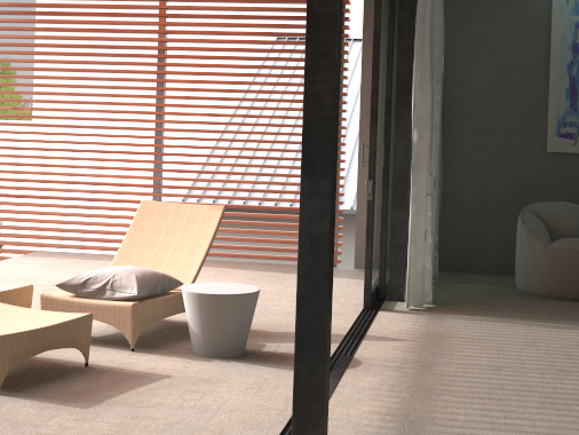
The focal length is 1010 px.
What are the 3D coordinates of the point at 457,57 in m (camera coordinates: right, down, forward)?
(1.67, -1.59, 9.94)

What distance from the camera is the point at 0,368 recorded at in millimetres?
5114

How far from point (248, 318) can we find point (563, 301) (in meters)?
3.45

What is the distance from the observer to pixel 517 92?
32.4 ft

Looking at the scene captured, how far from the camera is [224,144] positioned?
15024mm

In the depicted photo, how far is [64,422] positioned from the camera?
4.68 meters

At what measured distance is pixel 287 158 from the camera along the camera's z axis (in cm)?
1039

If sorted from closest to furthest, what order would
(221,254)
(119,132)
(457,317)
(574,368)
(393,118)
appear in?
1. (574,368)
2. (457,317)
3. (393,118)
4. (221,254)
5. (119,132)

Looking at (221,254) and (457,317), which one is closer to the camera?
(457,317)

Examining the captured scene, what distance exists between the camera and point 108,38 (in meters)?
10.6

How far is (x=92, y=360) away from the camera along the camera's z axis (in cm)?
593

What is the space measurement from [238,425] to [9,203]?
6928 mm

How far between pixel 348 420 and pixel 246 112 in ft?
37.8

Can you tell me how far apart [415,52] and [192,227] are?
218cm

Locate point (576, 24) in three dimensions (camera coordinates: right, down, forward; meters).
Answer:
(2.80, -1.88, 9.68)

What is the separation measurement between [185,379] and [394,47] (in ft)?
13.0

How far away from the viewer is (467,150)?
999cm

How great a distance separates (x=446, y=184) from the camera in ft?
33.0

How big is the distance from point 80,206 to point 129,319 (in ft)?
16.1

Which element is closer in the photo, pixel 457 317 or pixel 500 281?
pixel 457 317

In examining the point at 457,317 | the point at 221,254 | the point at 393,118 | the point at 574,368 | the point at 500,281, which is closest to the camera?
the point at 574,368

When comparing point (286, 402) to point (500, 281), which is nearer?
point (286, 402)

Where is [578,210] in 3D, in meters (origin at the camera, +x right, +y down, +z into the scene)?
(2.62, -0.07, 9.11)
